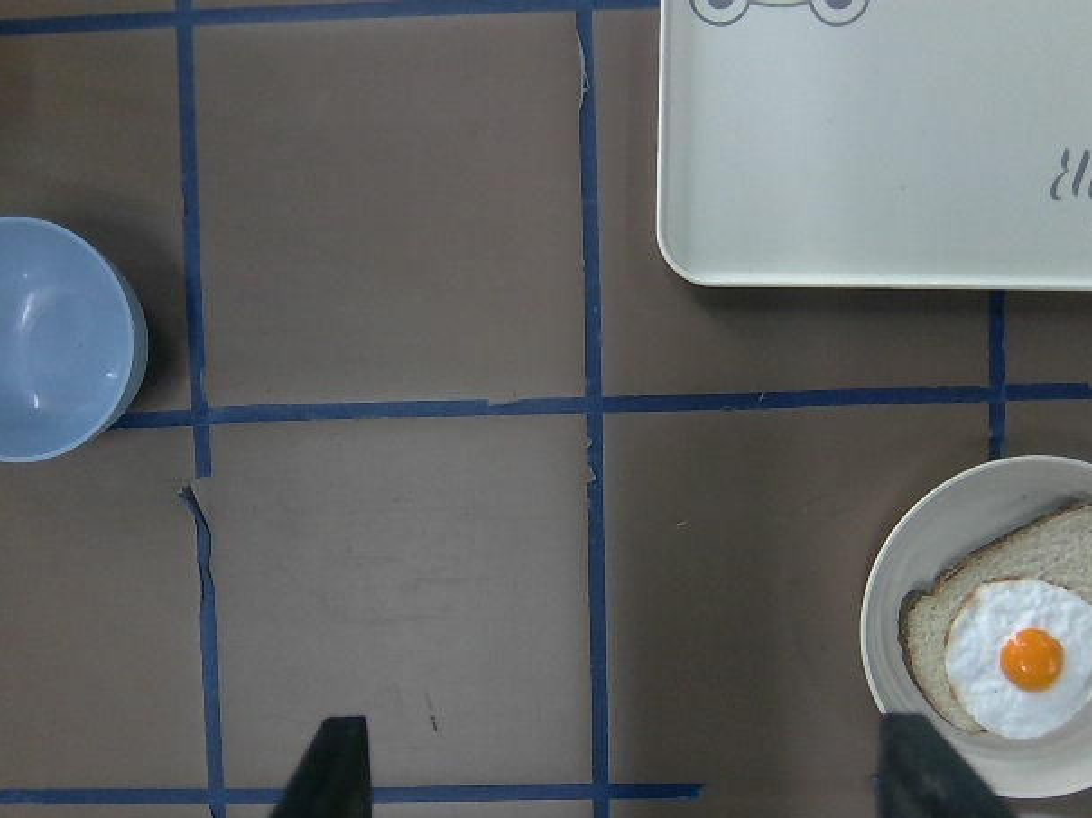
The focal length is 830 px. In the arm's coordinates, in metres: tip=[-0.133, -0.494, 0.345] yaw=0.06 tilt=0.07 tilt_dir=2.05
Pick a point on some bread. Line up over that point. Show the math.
Bread: at (1065, 549)
Going straight down, the gripper lands at: (589, 507)
Error right in the image ≈ 0.275 m
Error up in the image ≈ -0.023 m
Image right, in the arm's axes = (cos(yaw), sin(yaw)) = (cos(0.06), sin(0.06)) = (0.998, 0.060)
Image up, in the arm's axes = (-sin(yaw), cos(yaw)) = (-0.060, 0.998)
Move = error right · image right + error up · image up = 0.275 · (0.998, 0.060) + (-0.023) · (-0.060, 0.998) = (0.276, -0.006) m
New position = tip + move = (-0.133, -0.494) + (0.276, -0.006) = (0.143, -0.500) m
Length of the move = √(0.276² + (-0.006)²) = 0.276 m
Lined up to begin with (within 0.02 m)? 0.276 ≥ 0.02, so no
